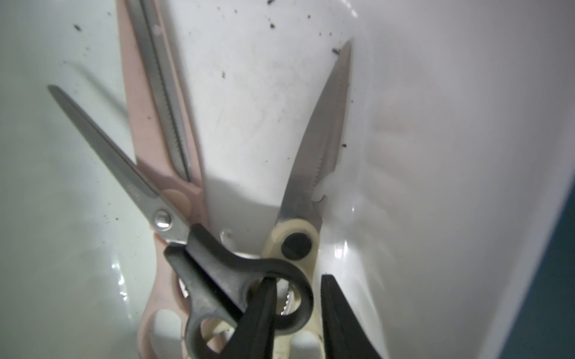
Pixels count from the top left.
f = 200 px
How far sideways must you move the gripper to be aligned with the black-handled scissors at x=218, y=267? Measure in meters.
left 0.035
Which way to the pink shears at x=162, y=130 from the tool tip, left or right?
left
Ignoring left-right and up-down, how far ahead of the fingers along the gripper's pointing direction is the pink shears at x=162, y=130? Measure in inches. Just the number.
1.1
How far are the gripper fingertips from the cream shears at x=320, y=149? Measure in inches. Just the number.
2.5
